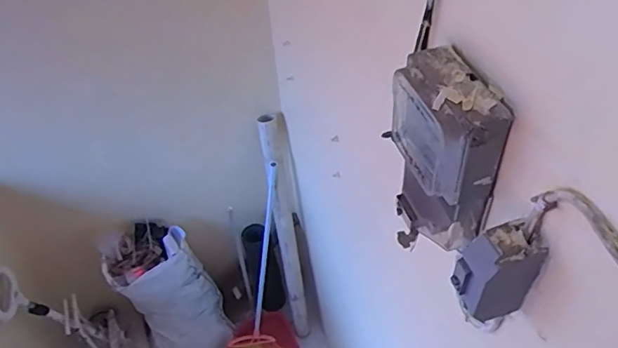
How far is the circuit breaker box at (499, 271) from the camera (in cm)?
52.5
